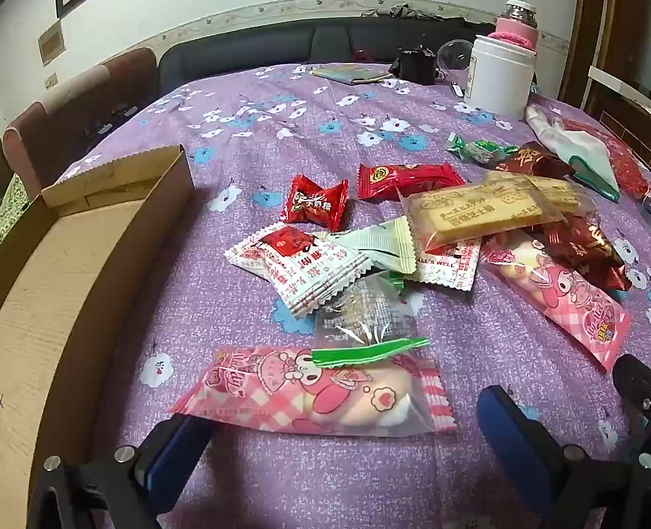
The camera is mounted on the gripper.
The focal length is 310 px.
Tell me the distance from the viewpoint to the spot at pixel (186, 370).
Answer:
12.0 cm
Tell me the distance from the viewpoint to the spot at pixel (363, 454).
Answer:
9.3 cm
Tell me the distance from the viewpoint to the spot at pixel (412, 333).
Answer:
12.3 cm
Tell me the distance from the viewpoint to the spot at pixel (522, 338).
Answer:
11.7 cm
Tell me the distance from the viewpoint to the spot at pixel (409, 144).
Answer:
23.8 cm
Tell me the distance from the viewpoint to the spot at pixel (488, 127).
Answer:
28.1 cm
